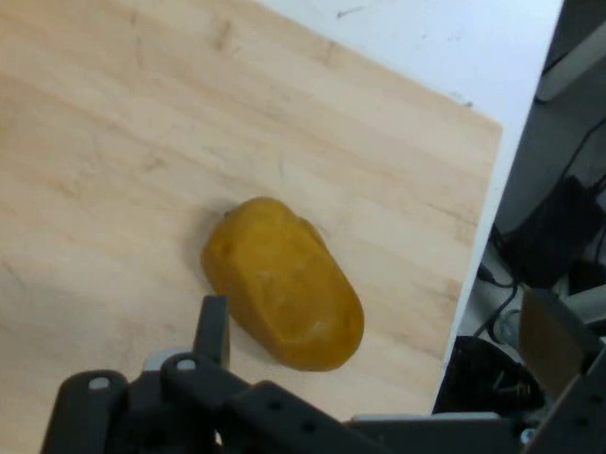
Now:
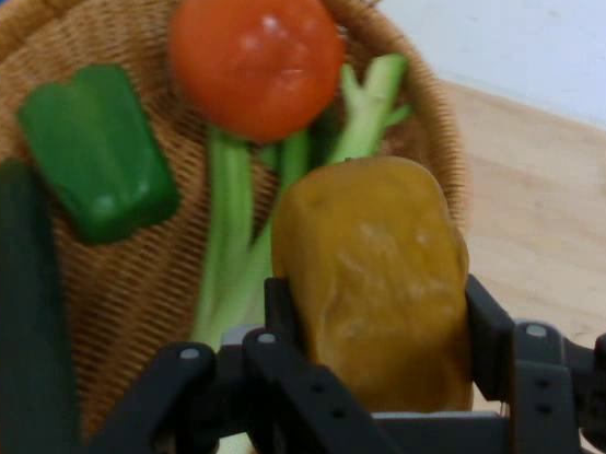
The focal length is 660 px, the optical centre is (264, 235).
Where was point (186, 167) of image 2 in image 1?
out of view
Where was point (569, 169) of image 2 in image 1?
[178, 14]
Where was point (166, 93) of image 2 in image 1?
out of view
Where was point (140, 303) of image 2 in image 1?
out of view
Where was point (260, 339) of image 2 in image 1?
on the gripper
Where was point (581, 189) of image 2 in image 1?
[186, 35]
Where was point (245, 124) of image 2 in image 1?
out of view
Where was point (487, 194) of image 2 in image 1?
[86, 22]
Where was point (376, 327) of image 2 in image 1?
out of view
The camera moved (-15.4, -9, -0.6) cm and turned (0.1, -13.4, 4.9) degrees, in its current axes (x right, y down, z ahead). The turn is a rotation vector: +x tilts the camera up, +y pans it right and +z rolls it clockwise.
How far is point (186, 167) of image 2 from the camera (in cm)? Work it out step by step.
Same point in image 1: out of view, so can't triangulate
Depth: about 37.3 cm
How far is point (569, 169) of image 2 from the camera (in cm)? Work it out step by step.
Same point in image 1: (178, 14)
Lens distortion: small
With the camera's turn undone = (178, 14) rotated by (-0.1, 13.4, -4.9) degrees = (314, 18)
Disparity in x = 314 - 569 = -255 px
Pixels from centre = 314 - 264 = 50 px
Depth = (focal length * move right - pixels from centre * move ahead) / disparity = (660 * (-15.4) - 50 * (-0.6)) / (-255) = (-10164 - (-30)) / (-255) = -10134 / (-255) = 39.7 cm
